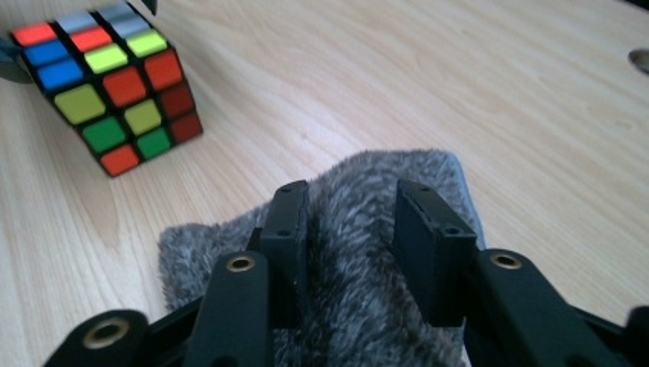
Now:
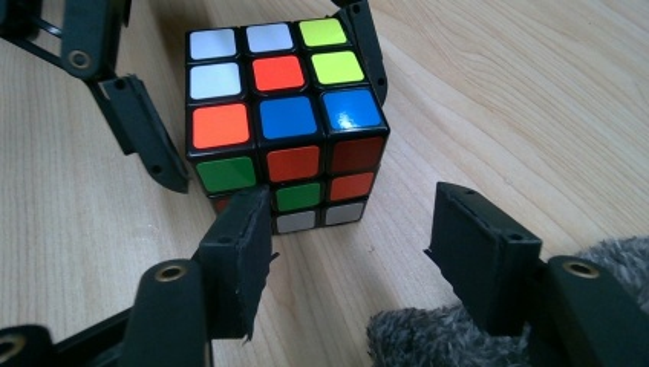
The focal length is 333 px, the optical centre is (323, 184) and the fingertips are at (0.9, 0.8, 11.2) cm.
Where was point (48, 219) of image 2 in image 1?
out of view
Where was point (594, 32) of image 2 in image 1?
[392, 22]
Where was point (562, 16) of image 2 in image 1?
[369, 12]
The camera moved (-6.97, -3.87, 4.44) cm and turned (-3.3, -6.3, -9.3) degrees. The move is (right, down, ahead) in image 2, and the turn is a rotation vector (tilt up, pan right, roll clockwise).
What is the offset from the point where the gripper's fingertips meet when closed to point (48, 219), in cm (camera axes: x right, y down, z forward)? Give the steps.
Same point in image 1: out of view, so can't triangulate
Estimated depth ≈ 13.3 cm
Right of the camera = (x - centre x) * depth / focal length = (48 - 323) * 13.3 / 333 = -11.0 cm
Down from the camera = (y - centre y) * depth / focal length = (219 - 184) * 13.3 / 333 = 1.4 cm
Offset = (right, down, depth) - fingertips = (-11.0, 1.4, 13.3) - (0.9, 0.8, 11.2) = (-11.9, 0.6, 2.1) cm
Between the fingers? no
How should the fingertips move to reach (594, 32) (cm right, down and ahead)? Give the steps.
Same point in image 1: (392, 22)
Lens distortion: small
Corrected for the turn = (392, 22) rotated by (3.3, 6.3, 9.3) degrees = (463, 9)
Shift in x = 463 - 594 = -131 px
Pixels from centre = 463 - 323 = 140 px
Depth = (focal length * move right - pixels from centre * move ahead) / shift = (333 * (-6.97) - 140 * 4.44) / (-131) = (-2321.01 - 621.6) / (-131) = -2942.61 / (-131) = 22.5 cm
Right of the camera ≈ 18.5 cm
Down from the camera ≈ -10.3 cm
Offset = (right, down, depth) - fingertips = (18.5, -10.3, 22.5) - (0.9, 0.8, 11.2) = (17.6, -11.1, 11.3) cm
Between the fingers? no
